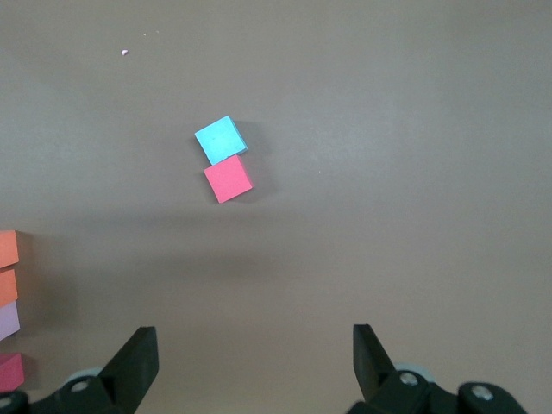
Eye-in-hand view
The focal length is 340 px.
Operator: How much reach is still needed along the approach axis to get level with the loose red-pink cube at 228,178? (Unit: centimeters)
Robot: Approximately 38.2 centimetres
Operator: To get the tool pointing straight at the light blue cube at 220,140, which way do I go and by how much? (Unit: centimeters)
Robot: Left 7.7 centimetres, then up 12.4 centimetres
Operator: Exercise: find the lateral displacement from the fingertips to the loose red-pink cube at 228,178. (Unit: centimeters)
Robot: Left 6.6 centimetres
Operator: vertical distance from gripper axis to the loose red-pink cube at 228,178 (end-effector frame)? (Unit: centimeters)
Robot: Up 6.3 centimetres
Operator: How far forward must the end effector still travel before its fingertips draw even with the light blue cube at 220,140? (Unit: centimeters)
Robot: Approximately 38.2 centimetres
